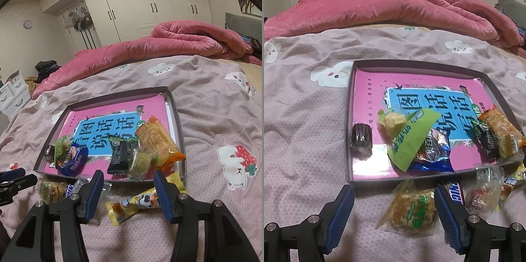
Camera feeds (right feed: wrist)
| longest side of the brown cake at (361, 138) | 46 millimetres |
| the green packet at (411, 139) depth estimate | 172 millimetres |
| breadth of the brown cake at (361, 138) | 26 millimetres |
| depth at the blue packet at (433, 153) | 182 millimetres |
